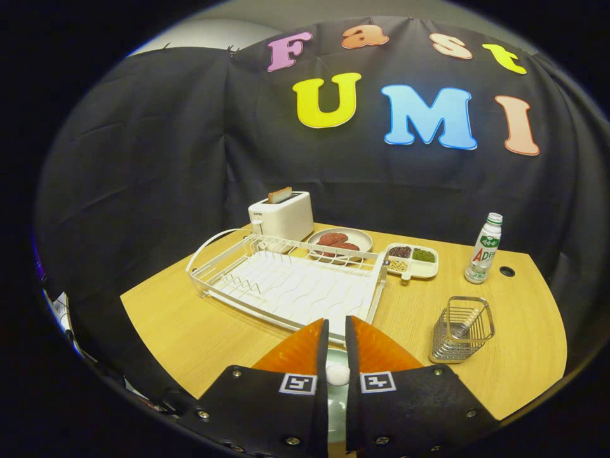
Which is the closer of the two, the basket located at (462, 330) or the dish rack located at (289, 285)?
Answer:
the basket
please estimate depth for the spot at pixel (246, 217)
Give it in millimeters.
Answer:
1050 mm
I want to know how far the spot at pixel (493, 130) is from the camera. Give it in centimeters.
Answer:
43.1 cm
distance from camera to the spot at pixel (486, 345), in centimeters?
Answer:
20.0 cm
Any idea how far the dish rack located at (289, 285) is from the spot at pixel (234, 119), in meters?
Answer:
0.909 m
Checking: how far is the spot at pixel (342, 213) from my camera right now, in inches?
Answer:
34.8 in
